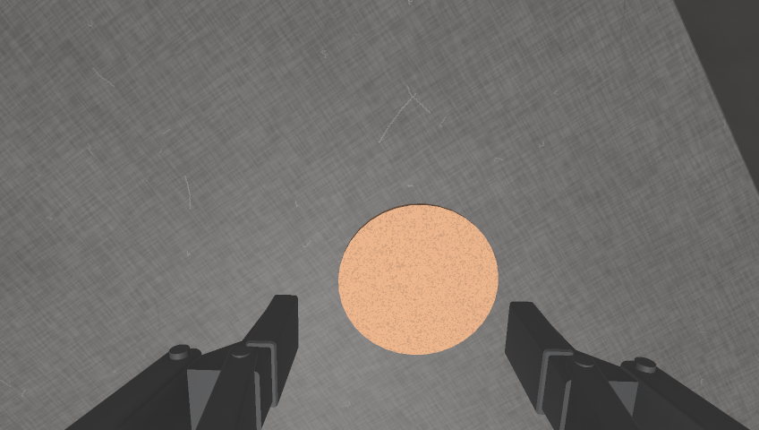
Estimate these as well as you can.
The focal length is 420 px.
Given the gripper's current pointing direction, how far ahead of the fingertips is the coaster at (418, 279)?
Roughly 0.089 metres.
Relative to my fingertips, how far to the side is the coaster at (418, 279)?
Just about 0.013 metres right.
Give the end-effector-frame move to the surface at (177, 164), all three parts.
Move 0.114 metres left, 0.045 metres up and 0.091 metres forward.
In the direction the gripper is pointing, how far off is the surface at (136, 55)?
Roughly 0.090 metres.
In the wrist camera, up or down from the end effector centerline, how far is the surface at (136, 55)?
Around 0.098 metres up, I think.
